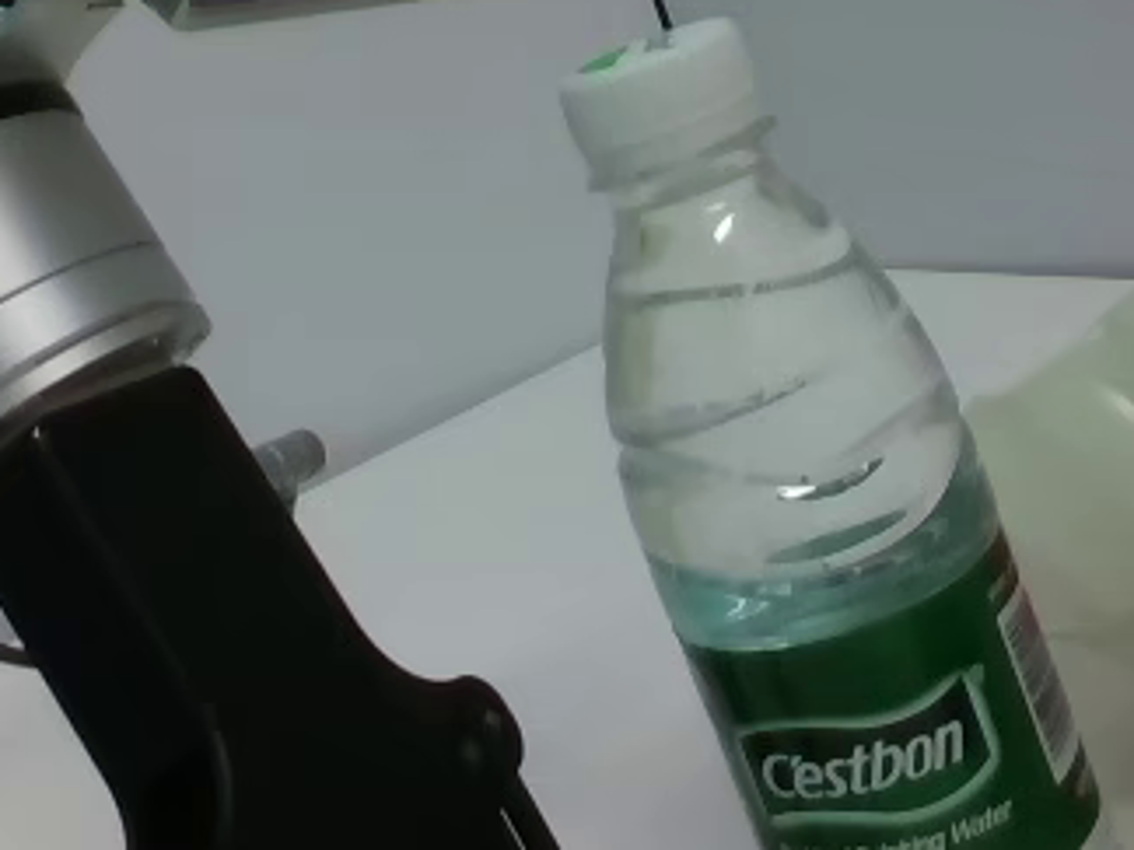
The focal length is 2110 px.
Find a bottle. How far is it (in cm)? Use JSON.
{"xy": [845, 554], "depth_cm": 33.7}
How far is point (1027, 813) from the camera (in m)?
0.347
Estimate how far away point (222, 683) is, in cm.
32.1
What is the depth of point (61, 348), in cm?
33.3
